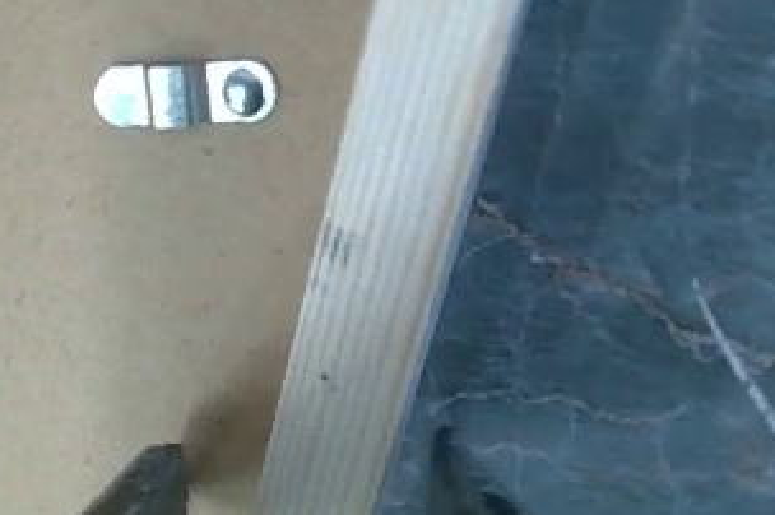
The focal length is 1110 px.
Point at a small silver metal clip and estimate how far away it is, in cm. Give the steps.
Location: (223, 90)
Edge pixels: (95, 99), (276, 90)
Span in the image = sqrt((276 - 95)^2 + (99 - 90)^2) = 181 px
True span ≈ 2.4 cm
Distance = focal length * true span / span in the image = 1110 * 2.4 / 181 = 14.7 cm
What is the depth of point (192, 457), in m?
0.161
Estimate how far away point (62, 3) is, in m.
0.143
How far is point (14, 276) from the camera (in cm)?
15.8
